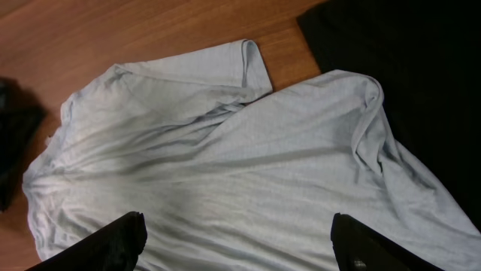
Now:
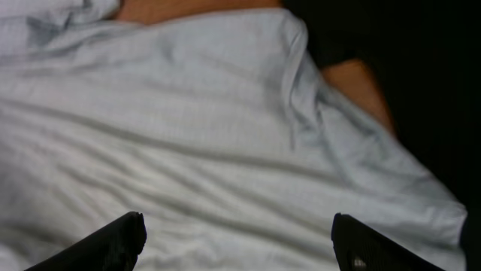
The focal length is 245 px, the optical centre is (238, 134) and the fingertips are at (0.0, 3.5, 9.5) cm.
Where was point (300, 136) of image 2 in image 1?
[362, 174]
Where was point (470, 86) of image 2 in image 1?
out of view
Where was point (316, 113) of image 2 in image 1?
[378, 163]
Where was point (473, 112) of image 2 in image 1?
out of view
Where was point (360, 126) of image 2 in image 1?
[419, 180]
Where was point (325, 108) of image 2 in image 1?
[387, 161]
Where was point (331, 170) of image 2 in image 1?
[386, 209]
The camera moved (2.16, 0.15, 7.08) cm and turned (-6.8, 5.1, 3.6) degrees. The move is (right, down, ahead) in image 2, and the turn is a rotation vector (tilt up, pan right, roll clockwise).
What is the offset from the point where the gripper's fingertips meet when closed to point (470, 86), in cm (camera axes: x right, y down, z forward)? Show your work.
Match in image 1: out of view, so can't triangulate
Estimated depth ≈ 22.7 cm
Right of the camera ≈ 21.8 cm
Down from the camera ≈ -4.5 cm
From the fingertips = (right, down, depth) - fingertips = (21.8, -4.5, 22.7) - (0.0, 3.5, 9.5) = (21.8, -8.0, 13.2) cm
Between the fingers? no
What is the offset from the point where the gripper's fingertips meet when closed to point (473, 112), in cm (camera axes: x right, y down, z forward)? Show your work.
Match in image 1: out of view, so can't triangulate
Estimated depth ≈ 22.8 cm
Right of the camera ≈ 22.1 cm
Down from the camera ≈ -2.1 cm
From the fingertips = (right, down, depth) - fingertips = (22.1, -2.1, 22.8) - (0.0, 3.5, 9.5) = (22.1, -5.6, 13.3) cm
Between the fingers? no
